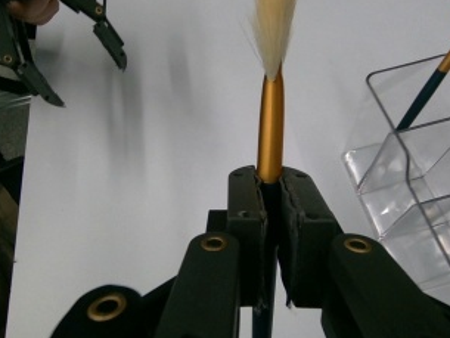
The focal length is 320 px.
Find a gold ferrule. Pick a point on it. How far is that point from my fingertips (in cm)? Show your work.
Where the fingertips would meet: pixel (259, 187), depth ≈ 11.2 cm
Gold ferrule: pixel (272, 99), depth ≈ 9.0 cm
Ahead = object depth - fingertip depth = 9.0 - 11.2 = -2.2 cm
Right of the fingertips ≈ 0.2 cm
Down from the fingertips ≈ -2.6 cm
Distance = sqrt(ahead^2 + right^2 + down^2) = sqrt((-2.2)^2 + 0.2^2 + (-2.6)^2) = 3.4 cm
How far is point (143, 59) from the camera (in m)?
0.385
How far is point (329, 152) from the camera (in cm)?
30.0
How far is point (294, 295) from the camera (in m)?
0.077
